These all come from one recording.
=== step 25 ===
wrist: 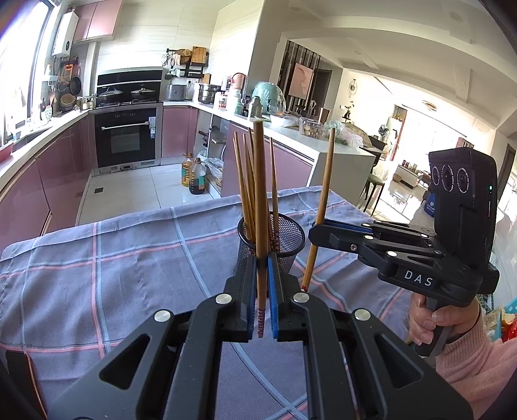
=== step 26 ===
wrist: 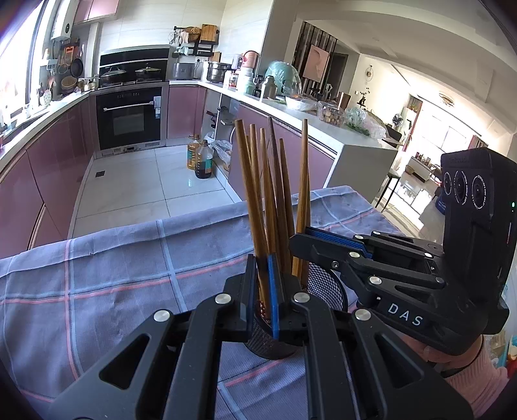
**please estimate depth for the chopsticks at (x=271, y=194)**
Relative to the camera, the chopsticks at (x=271, y=194) sits at a depth of 0.5 feet.

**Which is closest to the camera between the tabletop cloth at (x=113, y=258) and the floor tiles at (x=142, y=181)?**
Looking at the tabletop cloth at (x=113, y=258) and the floor tiles at (x=142, y=181), what sits nearer the lens is the tabletop cloth.

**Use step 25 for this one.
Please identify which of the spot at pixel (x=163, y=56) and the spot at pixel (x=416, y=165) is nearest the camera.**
Between the spot at pixel (x=163, y=56) and the spot at pixel (x=416, y=165), the one that comes first in depth is the spot at pixel (x=163, y=56).

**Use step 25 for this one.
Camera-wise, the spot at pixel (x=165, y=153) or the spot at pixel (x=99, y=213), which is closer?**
From the camera's viewpoint, the closer of the spot at pixel (x=165, y=153) and the spot at pixel (x=99, y=213) is the spot at pixel (x=99, y=213).

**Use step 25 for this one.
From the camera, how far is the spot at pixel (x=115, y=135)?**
The spot at pixel (x=115, y=135) has a depth from the camera of 5.5 feet.

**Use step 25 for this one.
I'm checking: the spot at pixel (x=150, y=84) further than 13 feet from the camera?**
no

